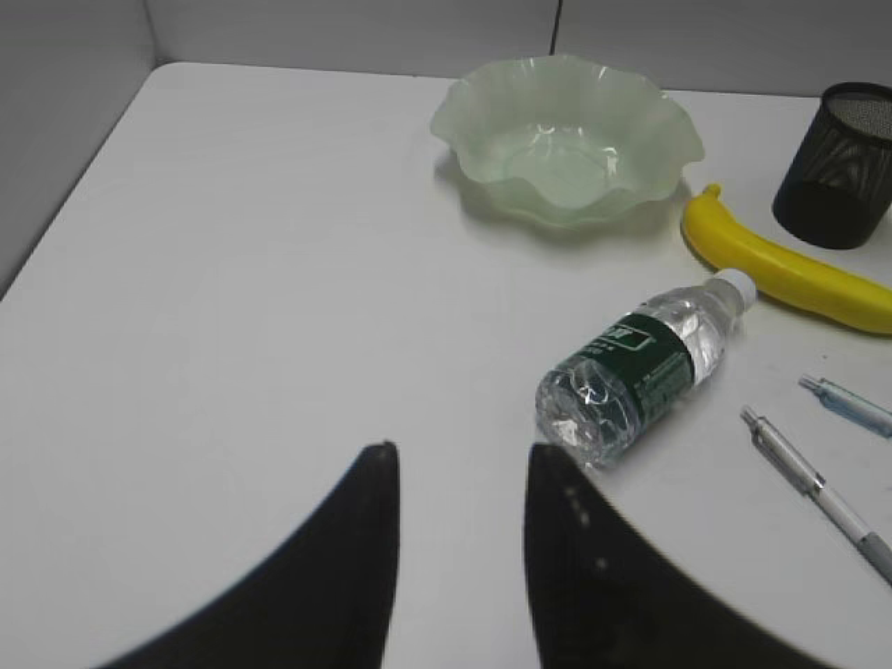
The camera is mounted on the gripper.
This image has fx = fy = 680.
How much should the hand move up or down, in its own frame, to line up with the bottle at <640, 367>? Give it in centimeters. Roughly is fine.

9 down

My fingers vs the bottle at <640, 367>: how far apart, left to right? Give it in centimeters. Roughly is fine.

10 to the right

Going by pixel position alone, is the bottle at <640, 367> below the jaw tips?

no

